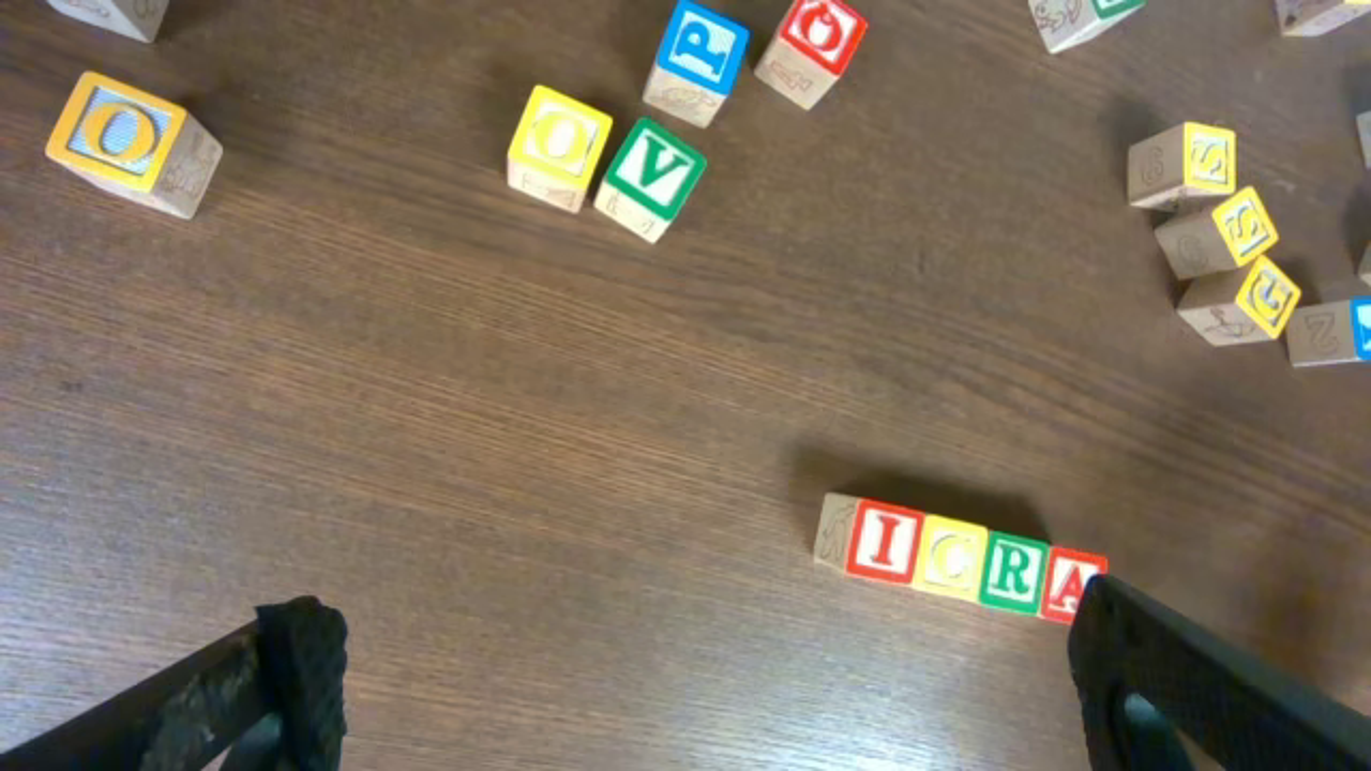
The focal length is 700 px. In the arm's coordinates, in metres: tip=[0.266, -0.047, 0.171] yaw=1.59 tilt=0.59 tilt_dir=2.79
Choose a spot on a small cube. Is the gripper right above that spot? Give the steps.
Small cube: pixel (564, 127)
Where the gripper would land: (570, 514)
Error right in the picture ≈ -0.009 m
Error up in the picture ≈ 0.140 m
Picture right, in the arm's axes = (cos(yaw), sin(yaw)) = (cos(1.59), sin(1.59)) = (-0.019, 1.000)
Picture up, in the arm's axes = (-sin(yaw), cos(yaw)) = (-1.000, -0.019)
Move = error right × picture right + error up × picture up = -0.009 × (-0.019, 1.000) + 0.140 × (-1.000, -0.019) = (-0.140, -0.012) m
Goal = tip + move = (0.266, -0.047) + (-0.140, -0.012) = (0.126, -0.059) m
Length of the move = √((-0.140)² + (-0.012)²) = 0.141 m
Lined up (within 0.02 m)? 0.141 ≥ 0.02, so no
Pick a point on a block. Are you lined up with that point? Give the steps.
Block: pixel (125, 140)
Where the gripper would land: (570, 514)
Error right in the picture ≈ -0.145 m
Error up in the picture ≈ 0.120 m
Picture right, in the arm's axes = (cos(yaw), sin(yaw)) = (cos(1.59), sin(1.59)) = (-0.019, 1.000)
Picture up, in the arm's axes = (-sin(yaw), cos(yaw)) = (-1.000, -0.019)
Move = error right × picture right + error up × picture up = -0.145 × (-0.019, 1.000) + 0.120 × (-1.000, -0.019) = (-0.117, -0.147) m
Goal = tip + move = (0.266, -0.047) + (-0.117, -0.147) = (0.149, -0.194) m
Length of the move = √((-0.117)² + (-0.147)²) = 0.188 m
Lined up (within 0.02 m)? 0.188 ≥ 0.02, so no
